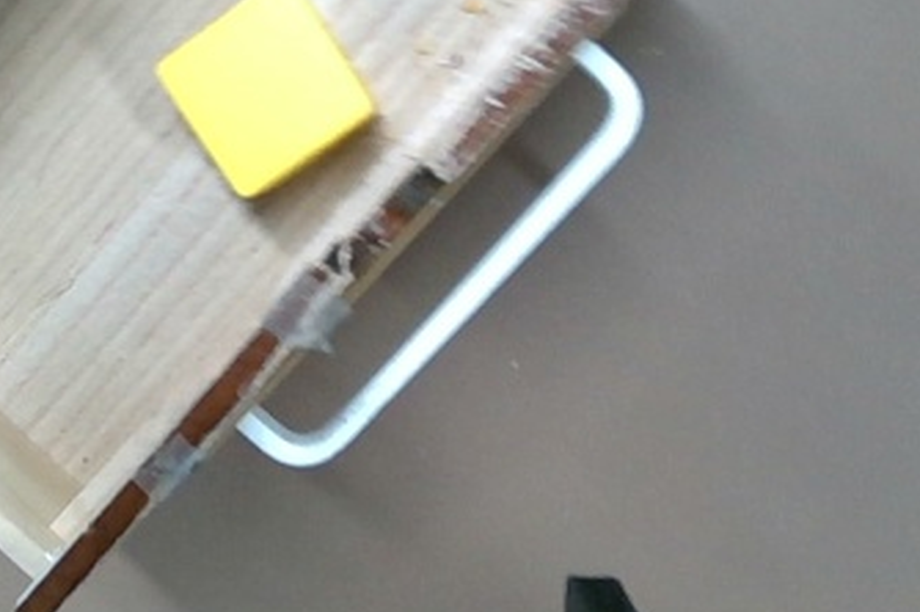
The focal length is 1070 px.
1. How far apart are the fingertips and the handle (m)? Tell me briefly.
approx 0.181 m
2. Estimate the distance between the camera and the yellow block. Answer in m. Tell me briefly.
It's about 0.318 m away.
3. Is the arm lined up on the yellow block, give or take 0.035 m? Reply YES or NO.
NO.
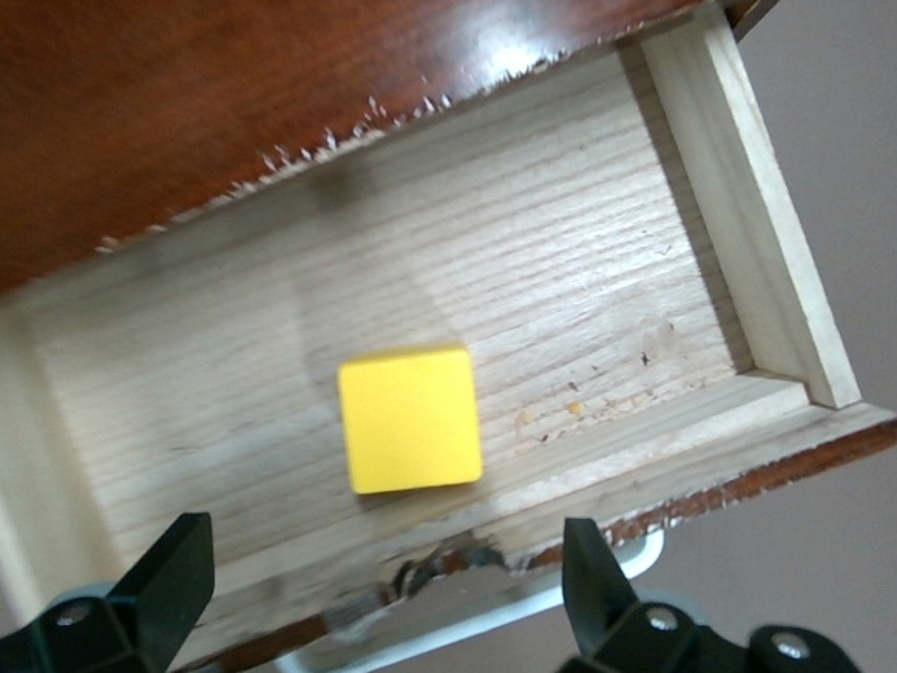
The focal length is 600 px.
4. How far apart are the fingertips and the handle (m)? Tell me briefly.
approx 0.104 m
5. Estimate the distance between the camera and the yellow block. Answer in m. Tell me briefly.
It's about 0.217 m away.
6. Is the arm lined up on the yellow block, give or take 0.04 m? Reply YES or NO.
YES.
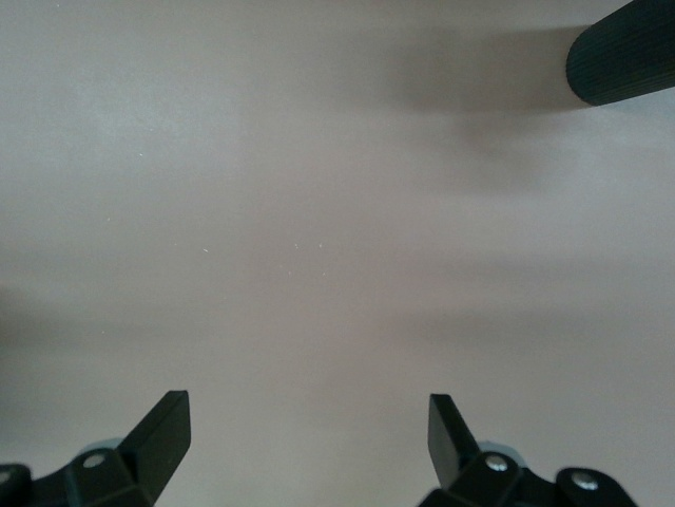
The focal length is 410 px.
7. How far apart are the fingertips and the black ribbed cylinder (m)? Tell me briefly.
approx 0.445 m
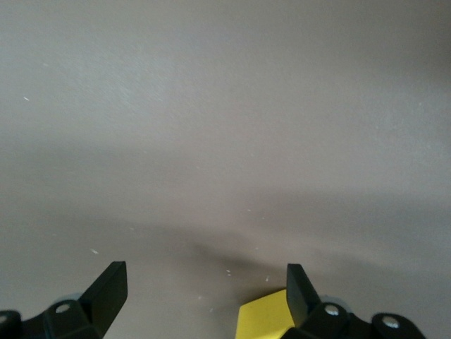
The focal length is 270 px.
8. How far apart are the fingertips and the yellow block (m)? Tell me briefly.
approx 0.069 m
